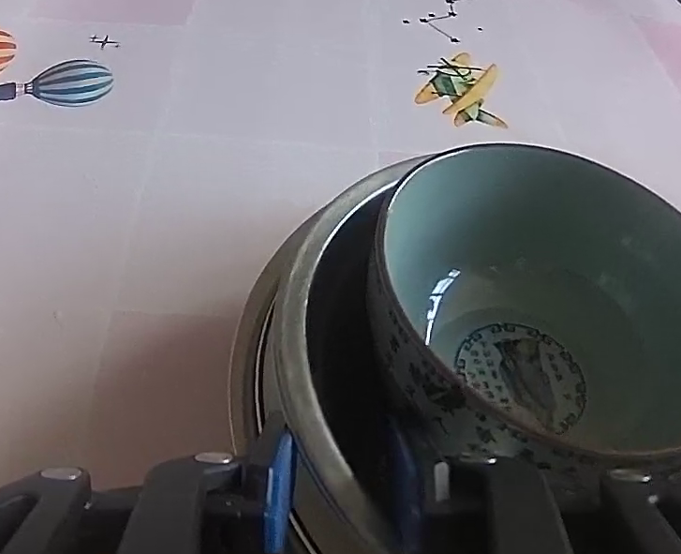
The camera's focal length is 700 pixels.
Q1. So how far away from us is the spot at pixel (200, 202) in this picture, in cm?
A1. about 28.5 centimetres

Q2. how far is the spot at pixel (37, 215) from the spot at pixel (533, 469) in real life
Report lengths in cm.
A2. about 23.5 centimetres

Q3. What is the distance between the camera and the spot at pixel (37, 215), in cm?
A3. about 26.8 centimetres

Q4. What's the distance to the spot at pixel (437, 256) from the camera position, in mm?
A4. about 210 millimetres

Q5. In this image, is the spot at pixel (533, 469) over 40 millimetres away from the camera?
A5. yes

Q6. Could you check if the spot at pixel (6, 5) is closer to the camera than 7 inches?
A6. no

